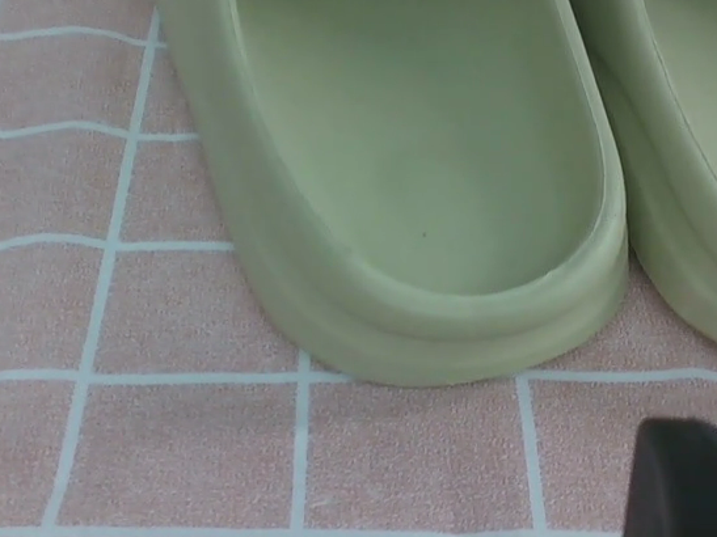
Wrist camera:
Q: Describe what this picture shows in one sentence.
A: A pair of pale green slip-on shoes, only partly in view, rests on a pinkish cloth with white lines, with a dark object at the lower right corner.
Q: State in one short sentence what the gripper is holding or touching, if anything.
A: The gripper does not appear to be holding or touching anything.
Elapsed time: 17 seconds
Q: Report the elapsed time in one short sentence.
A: The elapsed time is 17 seconds.
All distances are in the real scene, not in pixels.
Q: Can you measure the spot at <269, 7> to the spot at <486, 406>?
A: 5.4 inches.
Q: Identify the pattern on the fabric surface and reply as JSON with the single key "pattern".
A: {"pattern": "grid"}
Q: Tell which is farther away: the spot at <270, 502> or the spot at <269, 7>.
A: The spot at <269, 7>.
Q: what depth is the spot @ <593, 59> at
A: 11.7 inches.
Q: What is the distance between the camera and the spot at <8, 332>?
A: 11.4 inches.
